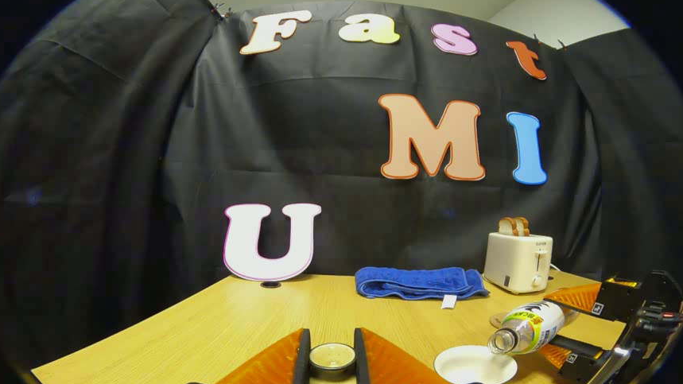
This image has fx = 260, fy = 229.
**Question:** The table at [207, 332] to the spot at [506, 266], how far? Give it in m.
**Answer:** 0.738 m.

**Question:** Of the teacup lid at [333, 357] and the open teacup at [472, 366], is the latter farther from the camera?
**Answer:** Yes.

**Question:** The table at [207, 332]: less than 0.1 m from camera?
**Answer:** No.

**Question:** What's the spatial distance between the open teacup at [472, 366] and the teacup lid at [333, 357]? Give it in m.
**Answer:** 0.181 m.

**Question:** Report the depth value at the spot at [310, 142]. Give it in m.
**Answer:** 0.858 m.

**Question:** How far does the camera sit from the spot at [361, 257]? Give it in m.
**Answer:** 0.828 m.

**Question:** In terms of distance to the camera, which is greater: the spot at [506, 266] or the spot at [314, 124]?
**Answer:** The spot at [314, 124].

